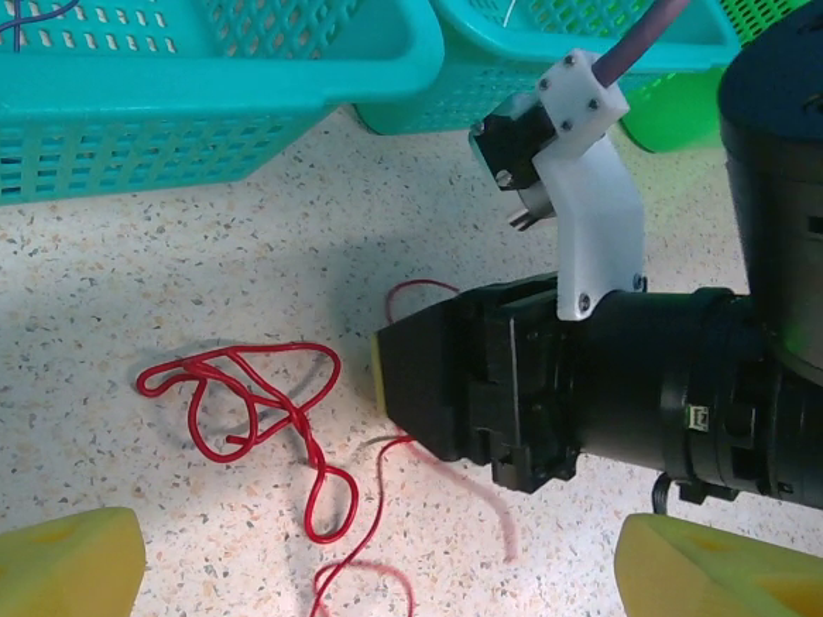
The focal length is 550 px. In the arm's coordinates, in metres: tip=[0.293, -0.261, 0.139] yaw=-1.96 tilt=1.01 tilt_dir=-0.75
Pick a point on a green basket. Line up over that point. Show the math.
Green basket: at (674, 116)
Spot straight below the gripper: (205, 566)
Gap right in the image ≈ 0.295 m
Gap up in the image ≈ 0.322 m
Image right, in the arm's axes = (cos(yaw), sin(yaw)) = (cos(-1.96), sin(-1.96)) = (-0.379, -0.925)
Image up, in the arm's axes = (-sin(yaw), cos(yaw)) = (0.925, -0.379)
Move = gap right × image right + gap up × image up = 0.295 × (-0.379, -0.925) + 0.322 × (0.925, -0.379) = (0.186, -0.395) m
Target = tip + move = (0.293, -0.261) + (0.186, -0.395) = (0.479, -0.656) m
Distance to move = √(0.186² + (-0.395)²) = 0.437 m
Lined up before moving (within 0.02 m)? 0.437 ≥ 0.02, so no
